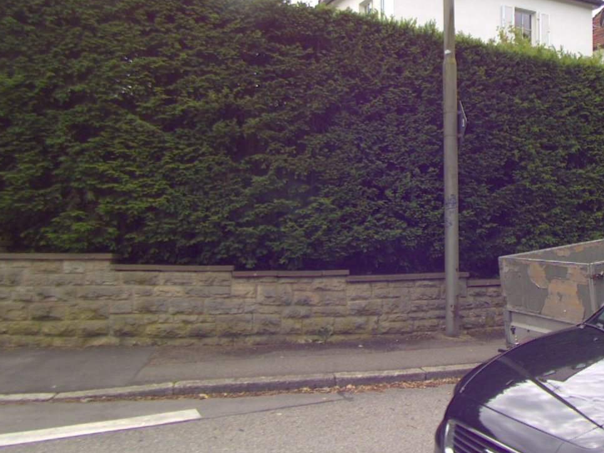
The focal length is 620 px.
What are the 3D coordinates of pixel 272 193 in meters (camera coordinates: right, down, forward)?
(-0.33, -0.39, 7.56)

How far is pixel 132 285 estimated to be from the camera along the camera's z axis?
7268 millimetres

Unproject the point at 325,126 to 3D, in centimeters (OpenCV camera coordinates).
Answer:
(33, -126, 820)

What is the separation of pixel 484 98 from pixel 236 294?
13.2ft

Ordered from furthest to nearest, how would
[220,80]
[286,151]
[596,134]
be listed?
[596,134]
[286,151]
[220,80]

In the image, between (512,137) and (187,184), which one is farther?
(512,137)

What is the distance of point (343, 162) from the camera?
23.9 ft

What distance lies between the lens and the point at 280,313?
7351 mm

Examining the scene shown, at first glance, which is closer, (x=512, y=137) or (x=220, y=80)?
(x=220, y=80)

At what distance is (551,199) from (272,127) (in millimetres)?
3980

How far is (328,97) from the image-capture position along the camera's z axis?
722 cm

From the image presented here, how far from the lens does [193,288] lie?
7242 millimetres

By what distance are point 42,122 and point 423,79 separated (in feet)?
14.3

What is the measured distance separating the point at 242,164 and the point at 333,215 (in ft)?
3.93

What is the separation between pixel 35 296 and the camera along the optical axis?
7.27 meters

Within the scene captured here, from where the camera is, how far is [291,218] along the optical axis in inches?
290

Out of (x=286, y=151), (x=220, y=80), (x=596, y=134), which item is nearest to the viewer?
(x=220, y=80)

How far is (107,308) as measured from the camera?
285 inches

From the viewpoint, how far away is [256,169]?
7.73m

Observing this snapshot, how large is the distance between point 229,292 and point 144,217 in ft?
3.97

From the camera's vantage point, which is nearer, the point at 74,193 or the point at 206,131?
the point at 206,131

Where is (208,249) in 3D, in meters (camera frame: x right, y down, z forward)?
(-1.02, 0.25, 7.33)

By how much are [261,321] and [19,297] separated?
2.53 m
